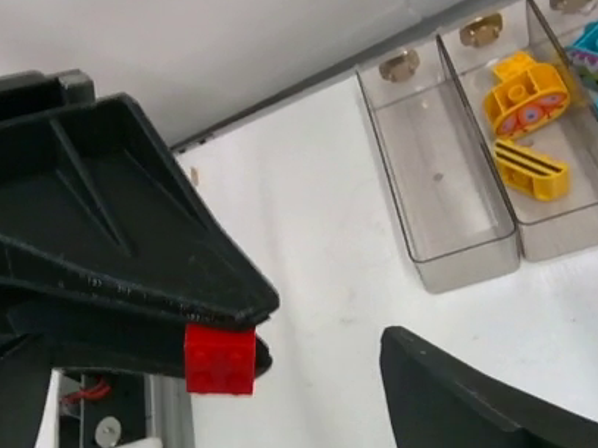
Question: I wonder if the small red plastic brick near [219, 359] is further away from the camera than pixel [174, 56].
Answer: No

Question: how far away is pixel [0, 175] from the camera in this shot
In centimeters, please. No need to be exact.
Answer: 15 cm

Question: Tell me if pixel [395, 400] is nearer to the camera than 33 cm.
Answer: Yes

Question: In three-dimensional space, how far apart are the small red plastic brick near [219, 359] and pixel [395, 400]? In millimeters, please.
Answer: 43 mm

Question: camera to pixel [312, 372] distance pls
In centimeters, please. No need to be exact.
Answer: 50 cm

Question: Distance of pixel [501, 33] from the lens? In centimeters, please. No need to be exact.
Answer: 58 cm

